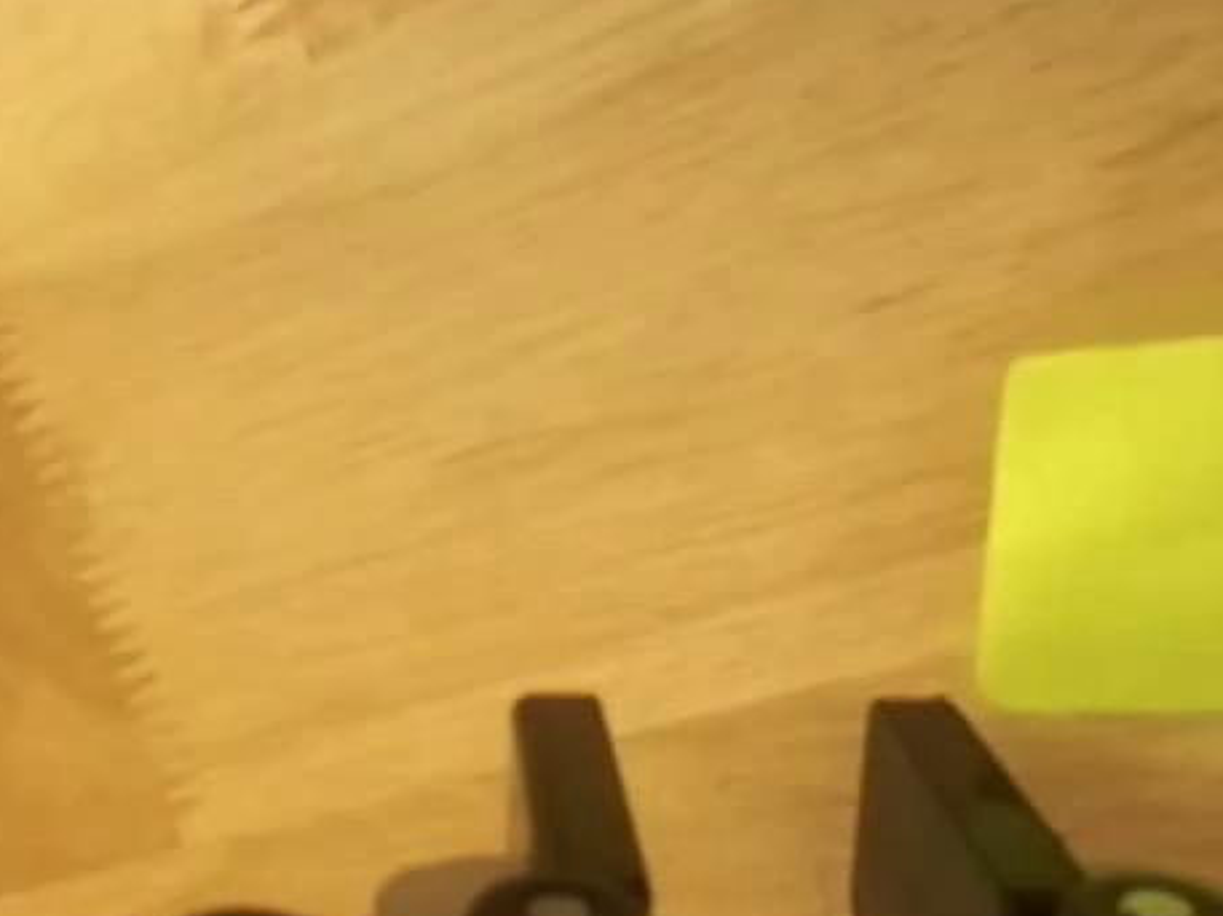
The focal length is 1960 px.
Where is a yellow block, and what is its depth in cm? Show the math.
Position in the image: (1205, 453)
Endpoints: (1213, 333), (1213, 711)
Size in the image = 711 - 333 = 378 px
Real size ≈ 2.9 cm
Depth = focal length × real size / size in the image = 1960 × 2.9 / 378 = 15.0 cm
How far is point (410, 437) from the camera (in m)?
0.212
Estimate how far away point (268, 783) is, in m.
0.234
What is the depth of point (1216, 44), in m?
0.164
